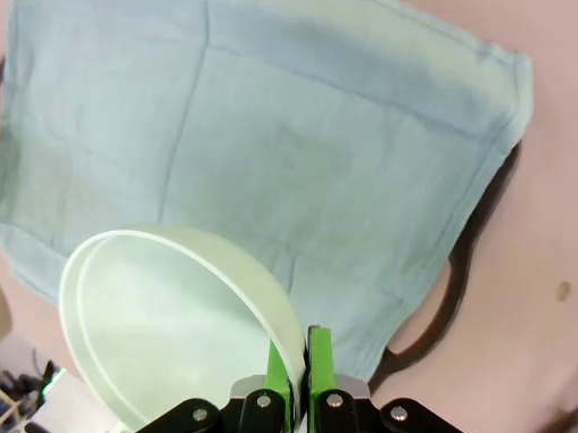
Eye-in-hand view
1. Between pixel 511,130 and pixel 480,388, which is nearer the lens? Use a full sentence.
In this photo, of pixel 480,388 and pixel 511,130, the one closer to the camera is pixel 511,130.
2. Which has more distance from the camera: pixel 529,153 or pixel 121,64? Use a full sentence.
Checking pixel 121,64 against pixel 529,153, the farther from the camera turns out to be pixel 121,64.
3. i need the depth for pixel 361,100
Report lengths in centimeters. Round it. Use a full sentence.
Pixel 361,100 sits 24 cm from the camera.
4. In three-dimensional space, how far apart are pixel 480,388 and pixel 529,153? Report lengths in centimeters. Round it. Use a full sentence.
The segment joining pixel 480,388 and pixel 529,153 has a length of 19 cm.
